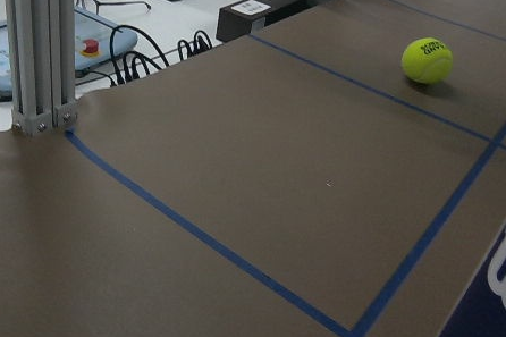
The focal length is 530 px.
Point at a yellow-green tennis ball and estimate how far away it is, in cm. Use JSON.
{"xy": [427, 60], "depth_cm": 69.9}
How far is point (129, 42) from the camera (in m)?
0.863
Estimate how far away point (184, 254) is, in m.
0.419
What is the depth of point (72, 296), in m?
0.375
